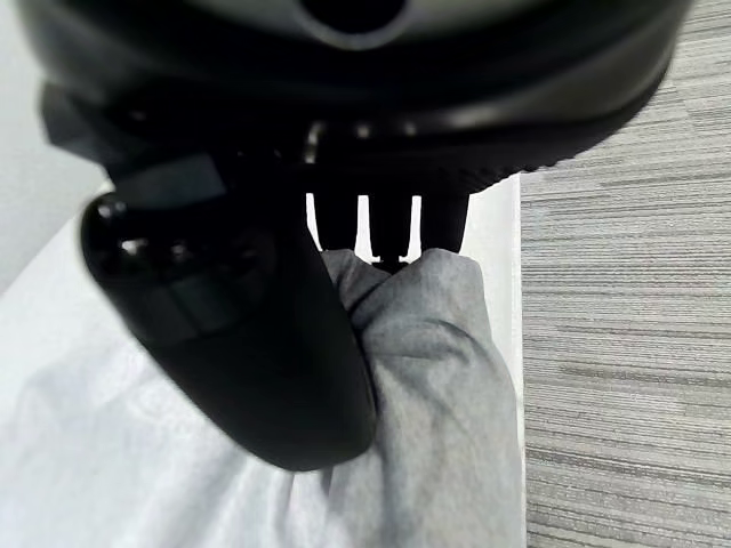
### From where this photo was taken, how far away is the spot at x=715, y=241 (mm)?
Relative to the camera, the spot at x=715, y=241 sits at a depth of 799mm.

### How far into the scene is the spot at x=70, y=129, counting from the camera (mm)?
The spot at x=70, y=129 appears at a camera distance of 60mm.

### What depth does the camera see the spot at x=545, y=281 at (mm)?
The spot at x=545, y=281 appears at a camera distance of 889mm.

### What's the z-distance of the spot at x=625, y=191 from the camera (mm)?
Seen from the camera, the spot at x=625, y=191 lies at a depth of 952mm.

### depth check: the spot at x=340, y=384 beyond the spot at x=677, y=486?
No

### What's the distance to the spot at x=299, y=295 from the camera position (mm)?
The spot at x=299, y=295 sits 62mm from the camera.

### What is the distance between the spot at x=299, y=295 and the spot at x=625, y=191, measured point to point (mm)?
From the spot at x=299, y=295 to the spot at x=625, y=191 it is 1181mm.

